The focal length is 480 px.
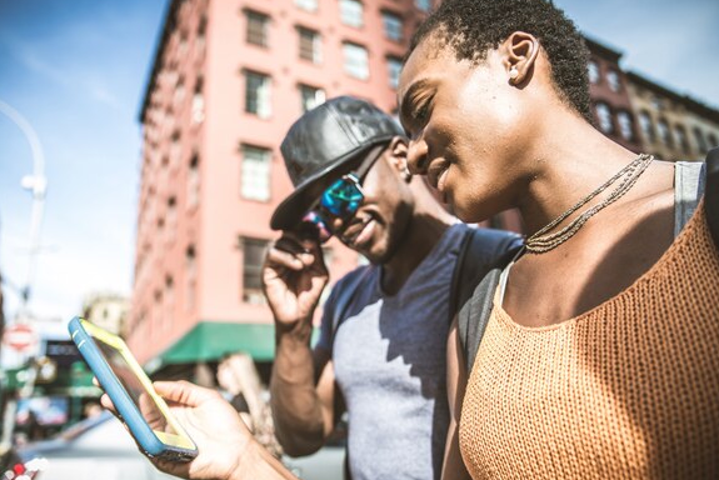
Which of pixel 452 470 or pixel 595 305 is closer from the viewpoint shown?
pixel 595 305

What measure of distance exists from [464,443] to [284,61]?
18.8 metres

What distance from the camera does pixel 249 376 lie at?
4.11 m

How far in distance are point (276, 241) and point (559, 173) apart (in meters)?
1.28

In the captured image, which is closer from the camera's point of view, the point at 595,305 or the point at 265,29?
the point at 595,305

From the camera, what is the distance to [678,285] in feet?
2.77

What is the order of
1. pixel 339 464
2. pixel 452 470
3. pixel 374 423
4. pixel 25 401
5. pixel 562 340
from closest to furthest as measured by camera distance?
pixel 562 340 < pixel 452 470 < pixel 374 423 < pixel 339 464 < pixel 25 401

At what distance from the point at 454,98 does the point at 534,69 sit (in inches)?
9.0

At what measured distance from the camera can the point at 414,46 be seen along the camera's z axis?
1.58 m

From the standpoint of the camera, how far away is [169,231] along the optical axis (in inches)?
807

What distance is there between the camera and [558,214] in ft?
4.13

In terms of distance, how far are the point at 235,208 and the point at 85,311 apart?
5740 centimetres

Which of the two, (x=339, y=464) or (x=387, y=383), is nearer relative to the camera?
(x=387, y=383)

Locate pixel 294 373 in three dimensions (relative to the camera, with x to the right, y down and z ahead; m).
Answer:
(-0.27, 0.56, 2.01)

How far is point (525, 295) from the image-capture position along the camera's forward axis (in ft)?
4.08

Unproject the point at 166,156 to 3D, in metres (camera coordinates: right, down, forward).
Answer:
(-9.32, -4.02, 23.12)

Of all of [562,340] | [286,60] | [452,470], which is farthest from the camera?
[286,60]

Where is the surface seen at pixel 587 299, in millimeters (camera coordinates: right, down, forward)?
(497, 130, 1062)

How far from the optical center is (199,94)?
1801 cm

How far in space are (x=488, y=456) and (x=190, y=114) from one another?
19.7 m

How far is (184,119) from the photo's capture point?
65.2 ft

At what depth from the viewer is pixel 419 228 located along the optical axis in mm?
2115

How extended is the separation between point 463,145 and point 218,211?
14834 millimetres
